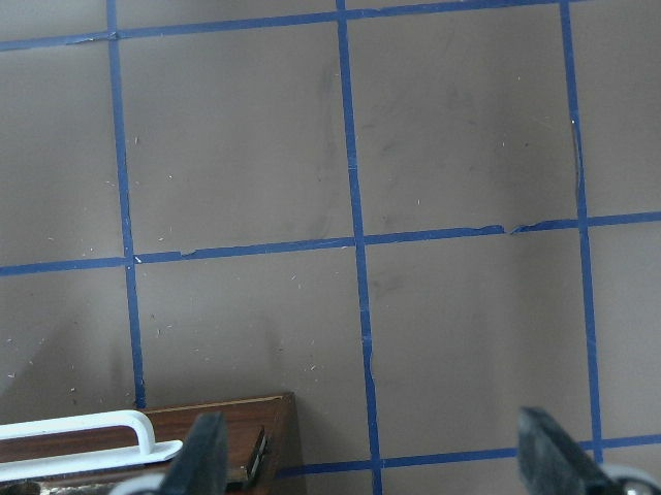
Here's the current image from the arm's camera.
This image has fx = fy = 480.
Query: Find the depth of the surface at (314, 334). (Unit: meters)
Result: Approx. 0.509 m.
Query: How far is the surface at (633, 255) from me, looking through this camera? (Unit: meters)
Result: Approx. 0.509 m.
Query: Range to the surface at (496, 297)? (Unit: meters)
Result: Approx. 0.509 m.
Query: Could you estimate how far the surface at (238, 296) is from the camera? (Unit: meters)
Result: Approx. 0.508 m.
